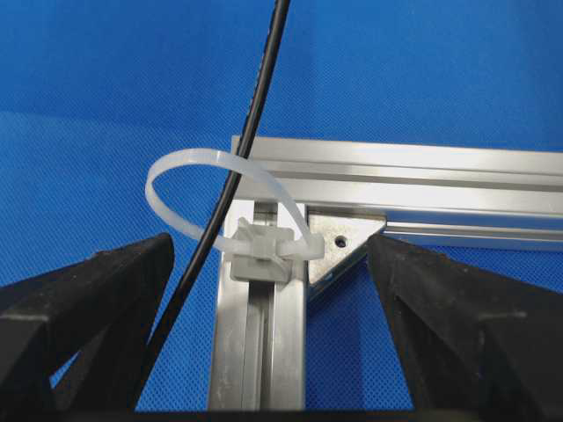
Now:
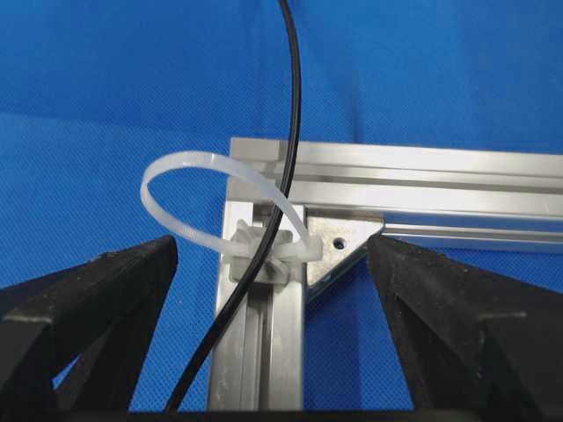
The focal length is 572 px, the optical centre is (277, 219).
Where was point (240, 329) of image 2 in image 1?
[241, 328]
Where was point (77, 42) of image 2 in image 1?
[78, 41]
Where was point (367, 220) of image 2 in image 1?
[368, 218]
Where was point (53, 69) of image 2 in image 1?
[53, 67]
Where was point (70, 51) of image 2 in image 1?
[71, 50]
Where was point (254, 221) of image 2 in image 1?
[255, 219]
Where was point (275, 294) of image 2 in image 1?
[276, 292]
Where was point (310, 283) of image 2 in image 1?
[311, 281]
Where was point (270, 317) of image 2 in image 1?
[271, 316]
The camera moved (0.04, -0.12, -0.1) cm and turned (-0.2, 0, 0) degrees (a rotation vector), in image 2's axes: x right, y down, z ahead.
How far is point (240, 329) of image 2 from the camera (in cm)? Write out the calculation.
Same point in image 1: (241, 328)
Lens distortion: small
With the camera's turn undone = (241, 328) rotated by (0.2, 0, 0) degrees = (241, 326)
Disparity in y = 326 - 329 = -3 px, too small to triangulate
Depth by eye ≈ 17.6 cm
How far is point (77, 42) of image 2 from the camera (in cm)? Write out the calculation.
Same point in image 1: (78, 41)
Lens distortion: small
With the camera's turn undone = (78, 41) rotated by (0.2, 0, 0) degrees = (78, 39)
Disparity in y = 39 - 42 = -3 px, too small to triangulate
Depth by eye ≈ 26.6 cm
